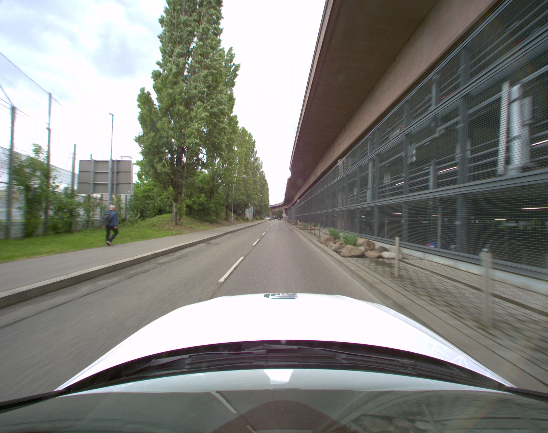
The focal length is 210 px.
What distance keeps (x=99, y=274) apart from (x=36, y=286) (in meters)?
1.27

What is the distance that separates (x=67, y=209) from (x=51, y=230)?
4.67 feet

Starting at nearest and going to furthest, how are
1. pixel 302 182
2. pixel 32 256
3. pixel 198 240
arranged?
pixel 32 256
pixel 198 240
pixel 302 182

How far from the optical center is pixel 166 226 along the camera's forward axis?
18.3m

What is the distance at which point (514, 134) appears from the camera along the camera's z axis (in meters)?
4.34

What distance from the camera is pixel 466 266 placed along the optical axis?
5.26 metres

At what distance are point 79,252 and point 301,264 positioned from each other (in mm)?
8215

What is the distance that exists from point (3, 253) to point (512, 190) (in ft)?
47.2

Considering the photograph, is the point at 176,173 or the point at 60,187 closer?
the point at 60,187

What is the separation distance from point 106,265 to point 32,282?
5.19 feet

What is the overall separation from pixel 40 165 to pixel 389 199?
17.1 m

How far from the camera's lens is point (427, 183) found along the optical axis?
7.13m

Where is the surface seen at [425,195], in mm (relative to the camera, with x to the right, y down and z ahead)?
(4873, -629, 6746)

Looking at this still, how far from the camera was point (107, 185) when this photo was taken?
10.9 metres

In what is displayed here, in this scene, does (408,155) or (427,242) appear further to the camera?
(408,155)

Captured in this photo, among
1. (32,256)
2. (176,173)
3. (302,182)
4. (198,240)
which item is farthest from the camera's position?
(302,182)

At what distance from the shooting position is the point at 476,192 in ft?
17.2

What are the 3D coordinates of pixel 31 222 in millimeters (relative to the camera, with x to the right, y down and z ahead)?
(-12492, 382, 10407)

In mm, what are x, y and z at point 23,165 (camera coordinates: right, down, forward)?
(-12208, -2387, 9860)

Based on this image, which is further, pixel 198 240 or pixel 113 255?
pixel 198 240

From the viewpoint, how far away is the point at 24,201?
1013 centimetres

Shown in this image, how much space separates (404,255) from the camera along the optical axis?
752 cm

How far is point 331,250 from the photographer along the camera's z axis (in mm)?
8015
